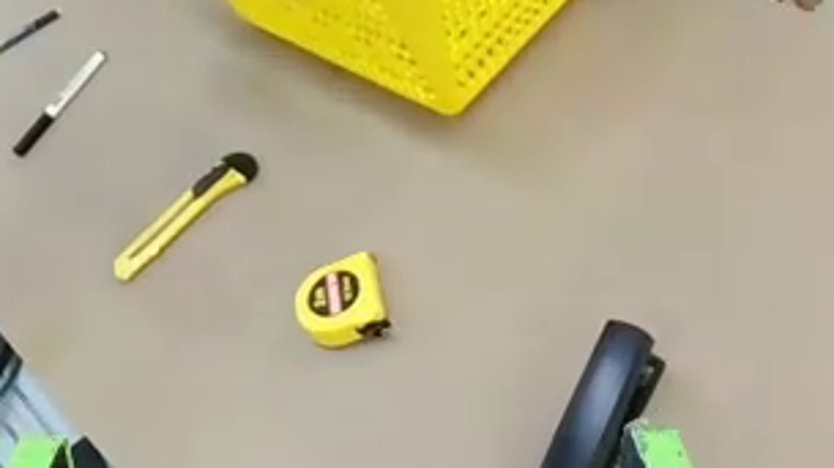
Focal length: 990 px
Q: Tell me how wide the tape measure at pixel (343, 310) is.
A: About 0.059m.
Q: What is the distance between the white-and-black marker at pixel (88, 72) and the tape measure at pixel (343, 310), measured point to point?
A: About 0.442m.
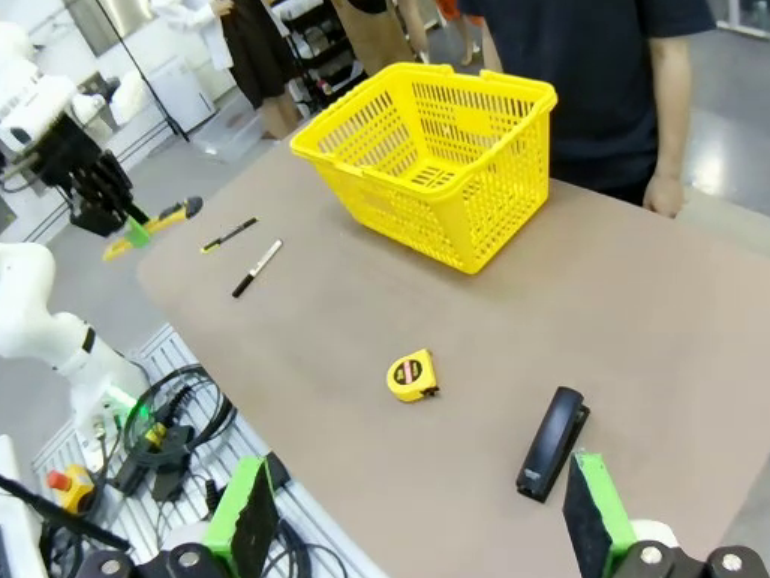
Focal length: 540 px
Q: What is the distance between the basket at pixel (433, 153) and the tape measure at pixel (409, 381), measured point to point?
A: About 0.477m.
